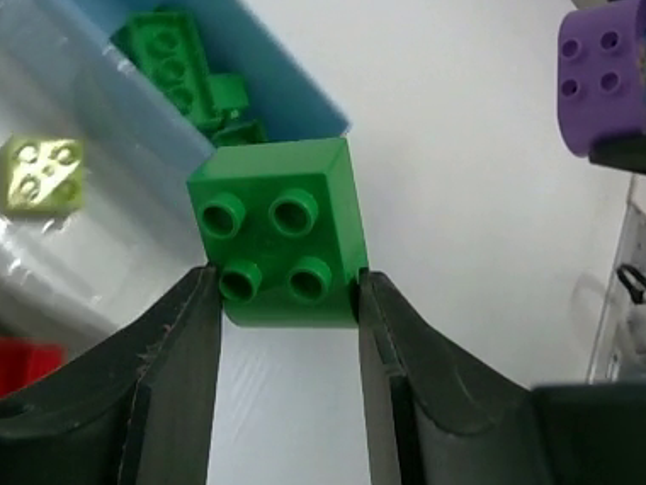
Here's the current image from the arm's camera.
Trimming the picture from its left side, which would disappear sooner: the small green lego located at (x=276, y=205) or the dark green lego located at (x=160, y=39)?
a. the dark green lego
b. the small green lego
a
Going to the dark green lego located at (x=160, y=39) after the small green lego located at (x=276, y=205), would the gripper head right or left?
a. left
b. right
a
